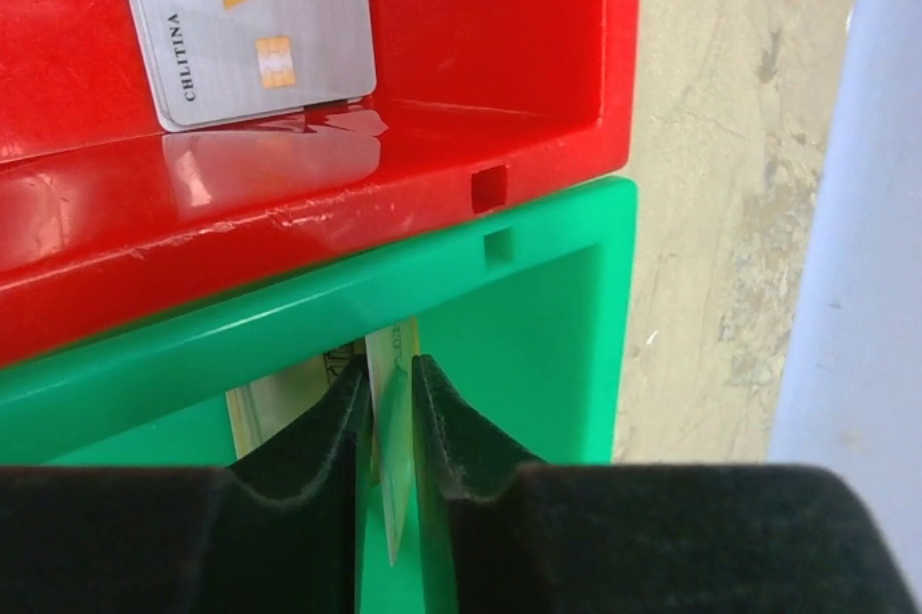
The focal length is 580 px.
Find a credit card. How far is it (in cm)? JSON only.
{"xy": [255, 40], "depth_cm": 13.5}
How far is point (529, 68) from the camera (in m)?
0.109
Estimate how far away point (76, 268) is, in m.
0.064
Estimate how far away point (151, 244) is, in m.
0.067
